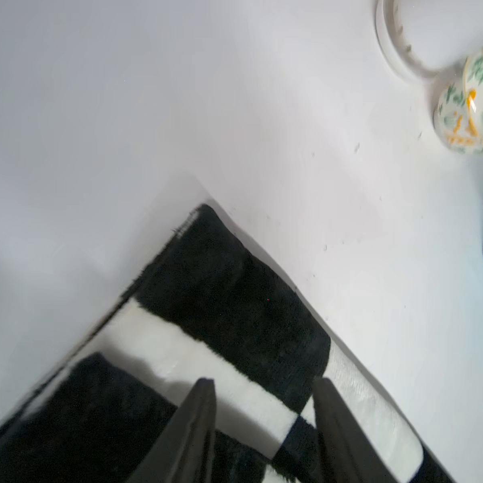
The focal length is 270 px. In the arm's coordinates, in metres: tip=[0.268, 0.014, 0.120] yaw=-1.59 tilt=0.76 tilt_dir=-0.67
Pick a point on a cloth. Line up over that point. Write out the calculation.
Cloth: at (209, 317)
Going straight down, the gripper lands at: (203, 338)
Error right in the image ≈ 0.004 m
Error up in the image ≈ 0.012 m
Image right, in the arm's axes = (cos(yaw), sin(yaw)) = (cos(-1.59), sin(-1.59)) = (-0.019, -1.000)
Image up, in the arm's axes = (-sin(yaw), cos(yaw)) = (1.000, -0.019)
Move = error right × image right + error up × image up = 0.004 × (-0.019, -1.000) + 0.012 × (1.000, -0.019) = (0.012, -0.004) m
Target = tip + move = (0.268, 0.014) + (0.012, -0.004) = (0.280, 0.010) m
Length of the move = √(0.012² + (-0.004)²) = 0.013 m
Lined up already (within 0.02 m)? 0.013 < 0.02, so yes
